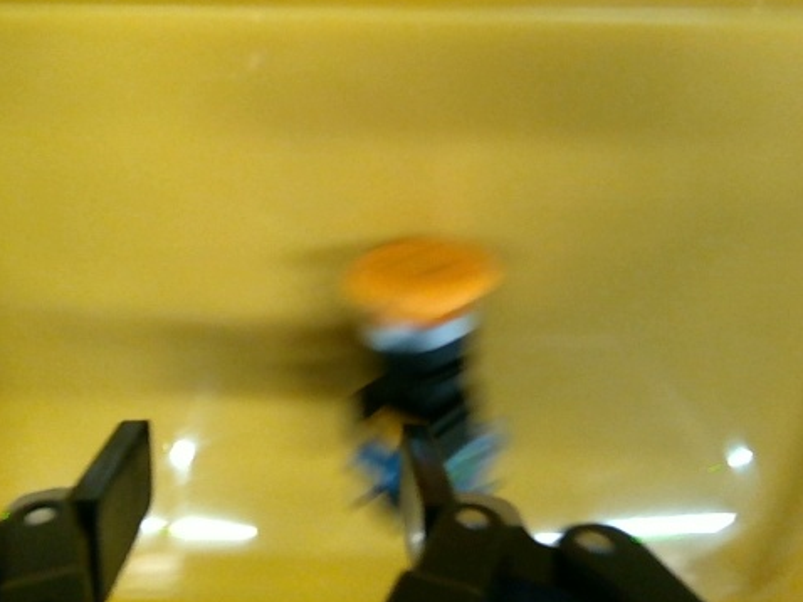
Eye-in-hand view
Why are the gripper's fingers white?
They aren't white; they're black
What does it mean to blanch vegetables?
Boil briefly, then cool in ice water
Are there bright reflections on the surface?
Yes, there are several
how far up or down should you move the gripper, in its own frame, to line up on the orange-capped button @ (420, 320) (centimeters)?
3 cm up in the tool frame.
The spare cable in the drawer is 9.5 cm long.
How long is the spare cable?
The spare cable is 9.5 cm long.
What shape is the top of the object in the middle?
Round, like a disc
How much reach is still needed along the approach axis to get level with the orange-capped button @ (420, 320) (centimeters)?
2 cm forward.
From the jaws, how far left or right is the orange-capped button @ (420, 320) (centimeters)?
4 cm right, roughly.
